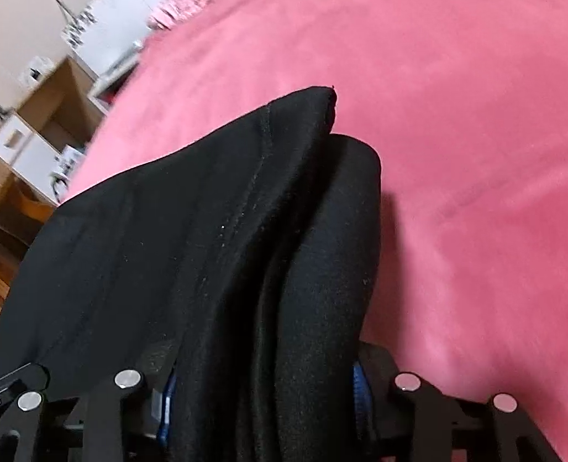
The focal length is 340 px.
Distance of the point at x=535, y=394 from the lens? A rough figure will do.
5 inches, roughly.
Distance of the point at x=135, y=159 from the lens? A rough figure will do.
19 inches, roughly.
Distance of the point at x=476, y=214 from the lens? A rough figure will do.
7 inches, roughly.
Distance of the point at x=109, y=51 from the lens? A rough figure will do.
61 inches, roughly.
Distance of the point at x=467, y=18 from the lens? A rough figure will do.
11 inches, roughly.
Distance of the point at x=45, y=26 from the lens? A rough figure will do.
56 inches, roughly.
